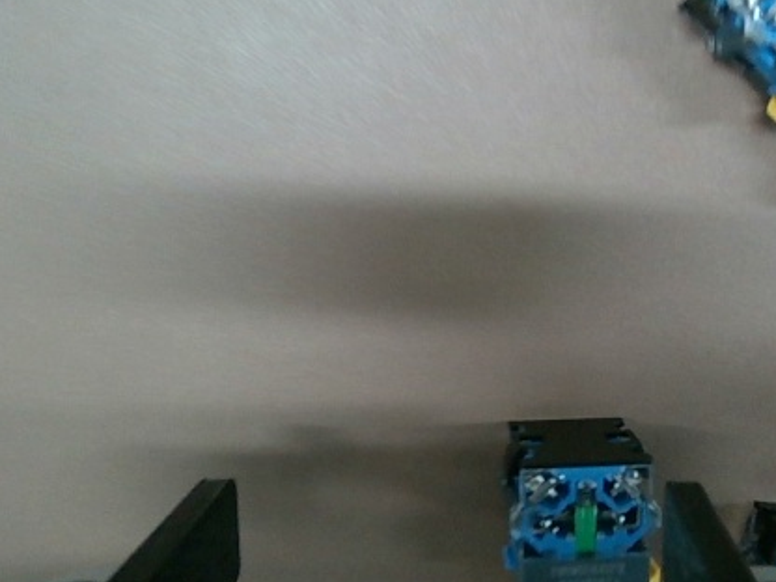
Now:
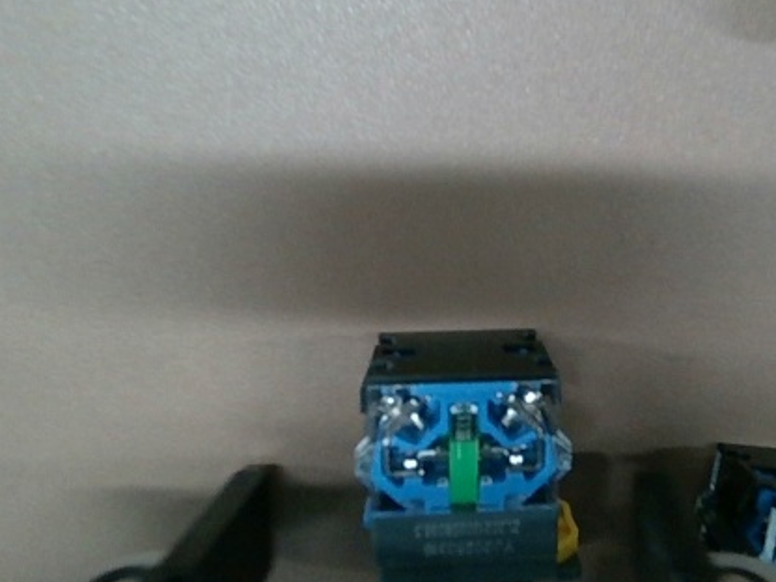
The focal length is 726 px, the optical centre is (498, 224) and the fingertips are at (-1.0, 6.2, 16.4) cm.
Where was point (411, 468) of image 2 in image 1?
[547, 526]
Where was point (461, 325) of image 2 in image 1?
[567, 414]
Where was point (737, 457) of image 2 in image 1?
[770, 513]
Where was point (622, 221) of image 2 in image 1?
[683, 335]
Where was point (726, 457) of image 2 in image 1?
[761, 513]
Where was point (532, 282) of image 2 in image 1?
[612, 378]
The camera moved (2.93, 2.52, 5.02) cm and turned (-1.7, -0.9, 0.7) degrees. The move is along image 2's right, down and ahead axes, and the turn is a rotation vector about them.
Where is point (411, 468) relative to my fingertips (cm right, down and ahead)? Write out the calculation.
In image 1: (547, 526)
Lens distortion: small
Corrected for the turn = (547, 526) rotated by (1.7, 0.9, -0.7) degrees = (561, 501)
Parallax in x = 561 − 411 = 150 px
Pixels from centre = 561 − 498 = 63 px
Depth = (focal length × move right − pixels from centre × move ahead) ÷ parallax = (726 × 2.93 − 63 × 5.02) ÷ 150 = (2127.18 − 316.26) ÷ 150 = 1810.92 ÷ 150 = 12.1 cm
Right of the camera = (x − centre x) × depth ÷ focal length = (411 − 498) × 12.1 ÷ 726 = -1.4 cm
Down from the camera = (y − centre y) × depth ÷ focal length = (468 − 224) × 12.1 ÷ 726 = 4.1 cm
Offset = (right, down, depth) − fingertips = (-1.4, 4.1, 12.1) − (-1.0, 6.2, 16.4) = (-0.4, -2.1, -4.3) cm
Between the fingers? no
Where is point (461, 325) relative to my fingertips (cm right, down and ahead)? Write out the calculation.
In image 1: (567, 414)
Lens distortion: small
Corrected for the turn = (567, 414) rotated by (1.7, 0.9, -0.7) degrees = (580, 391)
Parallax in x = 580 − 461 = 119 px
Pixels from centre = 580 − 498 = 82 px
Depth = (focal length × move right − pixels from centre × move ahead) ÷ parallax = (726 × 2.93 − 82 × 5.02) ÷ 119 = (2127.18 − 411.64) ÷ 119 = 1715.54 ÷ 119 = 14.4 cm
Right of the camera = (x − centre x) × depth ÷ focal length = (461 − 498) × 14.4 ÷ 726 = -0.7 cm
Down from the camera = (y − centre y) × depth ÷ focal length = (325 − 224) × 14.4 ÷ 726 = 2.0 cm
Offset = (right, down, depth) − fingertips = (-0.7, 2.0, 14.4) − (-1.0, 6.2, 16.4) = (0.3, -4.2, -2.0) cm
Between the fingers? no
